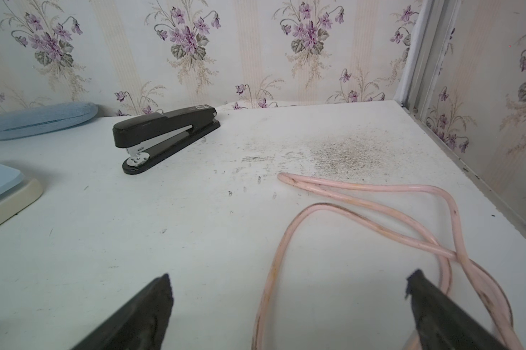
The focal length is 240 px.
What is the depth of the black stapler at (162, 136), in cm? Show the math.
True size: about 14.1 cm
Edges: (125, 148), (216, 119)
Size in pixels = sqrt((216 - 125)^2 + (148 - 119)^2) = 96 px
Depth = focal length * true size / size in pixels = 240 * 14.1 / 96 = 35.2 cm
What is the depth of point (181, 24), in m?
0.42
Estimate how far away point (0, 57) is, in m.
0.42
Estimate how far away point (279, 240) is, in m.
0.24
